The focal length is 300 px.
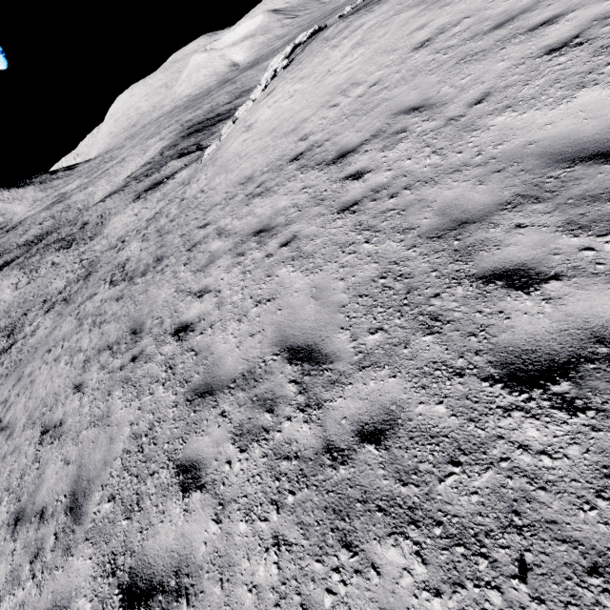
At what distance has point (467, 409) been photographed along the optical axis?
244 cm

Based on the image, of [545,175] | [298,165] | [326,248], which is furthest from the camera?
[298,165]

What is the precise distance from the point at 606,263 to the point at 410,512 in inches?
104

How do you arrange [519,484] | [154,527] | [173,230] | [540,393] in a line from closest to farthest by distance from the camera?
1. [519,484]
2. [540,393]
3. [154,527]
4. [173,230]

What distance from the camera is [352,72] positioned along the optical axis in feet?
31.8

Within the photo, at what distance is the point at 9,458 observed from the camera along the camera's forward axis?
23.7ft

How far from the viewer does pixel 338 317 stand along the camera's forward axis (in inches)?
152

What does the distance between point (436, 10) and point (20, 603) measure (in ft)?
48.2

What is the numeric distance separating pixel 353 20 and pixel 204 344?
1439cm

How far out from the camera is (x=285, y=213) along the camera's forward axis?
6.94m

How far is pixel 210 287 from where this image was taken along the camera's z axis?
22.2ft

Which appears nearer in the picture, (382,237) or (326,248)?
(382,237)

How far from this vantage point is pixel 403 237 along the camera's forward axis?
13.9ft

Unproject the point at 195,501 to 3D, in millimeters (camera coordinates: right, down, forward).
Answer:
(-1178, 2125, 3293)

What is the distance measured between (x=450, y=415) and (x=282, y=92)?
50.9 ft

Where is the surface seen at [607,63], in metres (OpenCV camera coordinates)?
(4.12, -3.29, 4.15)

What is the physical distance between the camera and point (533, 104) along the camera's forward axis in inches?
177

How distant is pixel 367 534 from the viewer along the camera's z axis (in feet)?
7.40

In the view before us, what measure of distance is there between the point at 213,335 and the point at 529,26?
26.8 ft

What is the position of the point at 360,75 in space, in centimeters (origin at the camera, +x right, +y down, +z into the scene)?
(167, -687, 914)

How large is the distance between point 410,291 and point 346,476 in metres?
2.07

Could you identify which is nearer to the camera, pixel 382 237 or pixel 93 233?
pixel 382 237

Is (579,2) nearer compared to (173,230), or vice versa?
(579,2)
